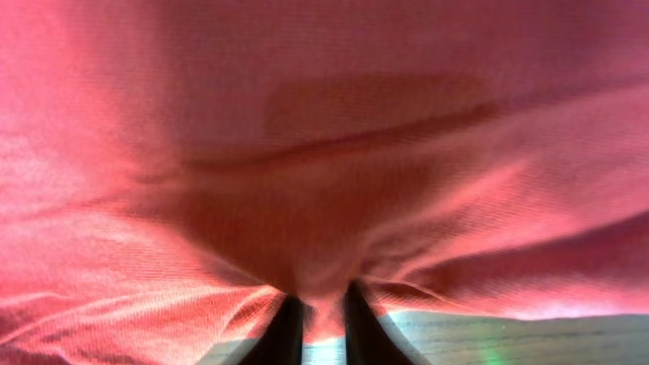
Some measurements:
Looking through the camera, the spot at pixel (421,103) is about 2.8 inches away.
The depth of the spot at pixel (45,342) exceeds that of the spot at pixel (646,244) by 1.0 inches.
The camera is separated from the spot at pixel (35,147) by 2.9 inches.
